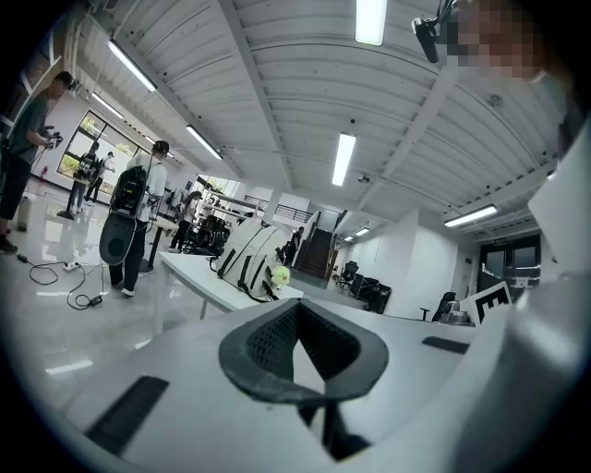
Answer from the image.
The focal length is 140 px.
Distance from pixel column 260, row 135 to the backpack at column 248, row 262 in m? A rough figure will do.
It's about 2.7 metres.
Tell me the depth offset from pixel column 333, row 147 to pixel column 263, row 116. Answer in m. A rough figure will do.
Estimated -0.5 metres.
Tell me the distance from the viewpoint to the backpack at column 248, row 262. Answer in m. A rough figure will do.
I'd estimate 0.7 metres.
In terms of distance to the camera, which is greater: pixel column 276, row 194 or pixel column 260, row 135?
The more distant is pixel column 276, row 194.
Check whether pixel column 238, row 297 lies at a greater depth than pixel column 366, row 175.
No.
